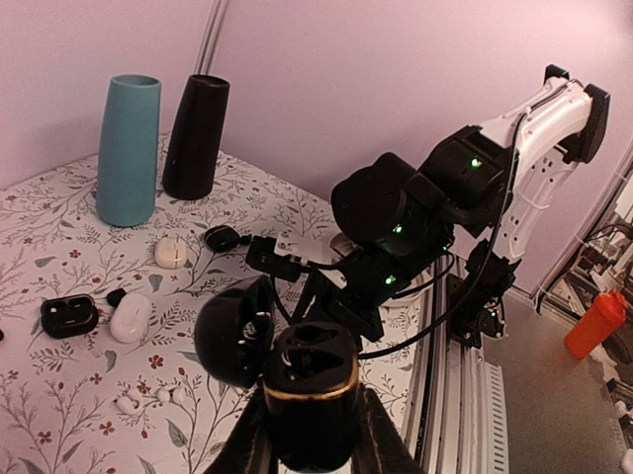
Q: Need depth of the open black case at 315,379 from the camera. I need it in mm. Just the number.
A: 69
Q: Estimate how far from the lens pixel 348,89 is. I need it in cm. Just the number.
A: 69.5
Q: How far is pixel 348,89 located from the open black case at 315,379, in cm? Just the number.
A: 72.0
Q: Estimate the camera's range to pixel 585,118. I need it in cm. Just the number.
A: 30.4
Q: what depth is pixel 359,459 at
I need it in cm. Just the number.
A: 6.1
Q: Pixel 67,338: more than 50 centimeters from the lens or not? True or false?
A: false
